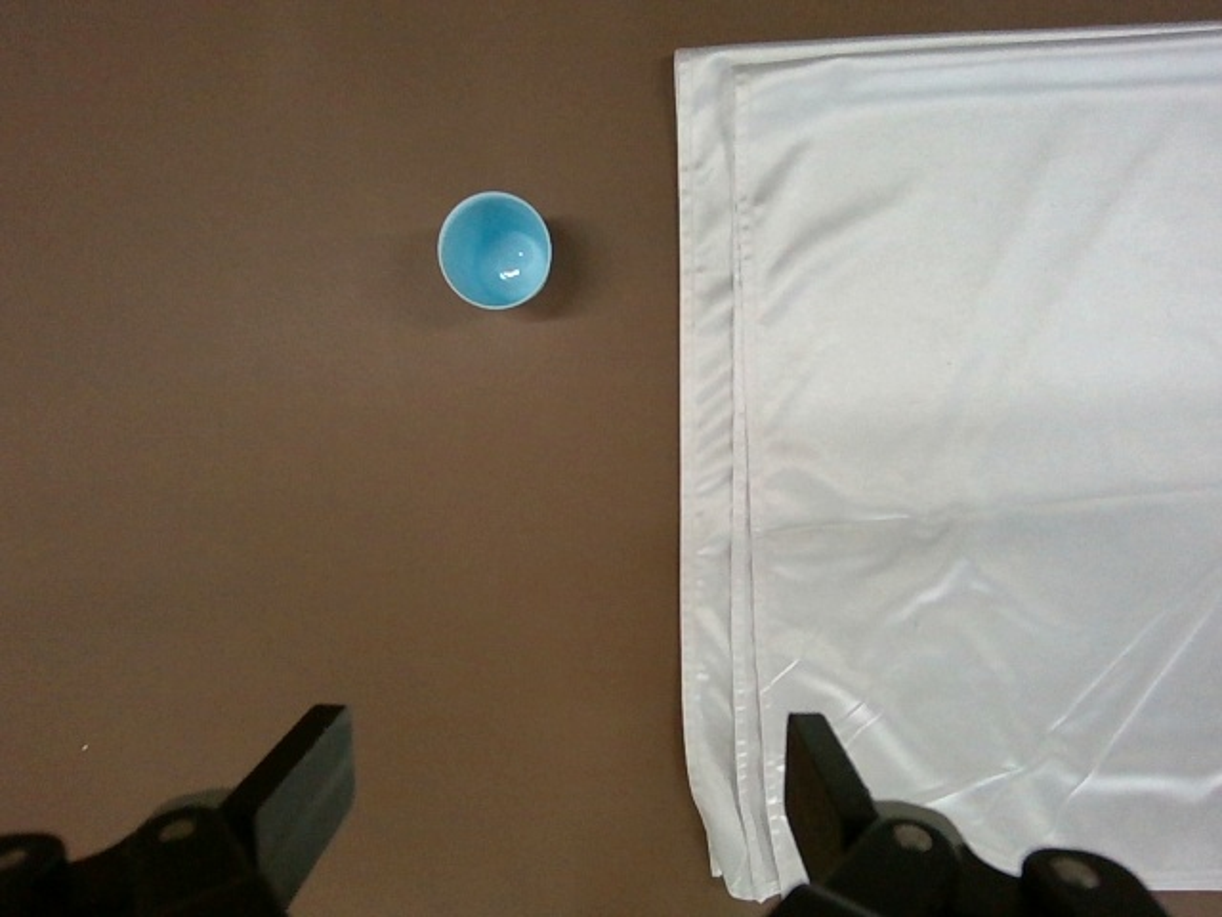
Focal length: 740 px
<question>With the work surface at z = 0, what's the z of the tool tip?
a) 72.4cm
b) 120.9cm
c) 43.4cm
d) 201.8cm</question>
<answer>c)</answer>
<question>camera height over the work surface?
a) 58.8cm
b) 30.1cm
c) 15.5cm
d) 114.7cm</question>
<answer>a)</answer>
